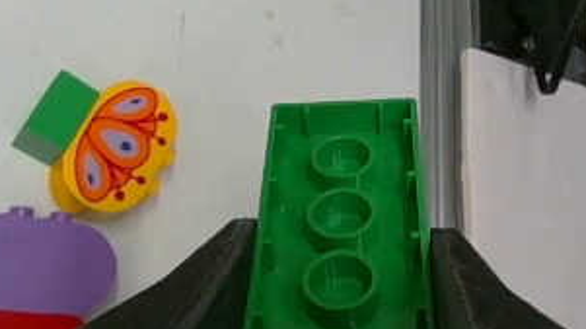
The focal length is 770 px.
true width of the small green block located at (59, 113): 2.0 cm
the small green block located at (59, 113) to the green brick located at (339, 238) straight line: 22.9 cm
sensor-to-small green block located at (59, 113) distance: 32.7 cm
the small green block located at (59, 113) end-to-end length: 4.0 cm
the green brick located at (339, 238) depth from viewpoint: 14.0 cm
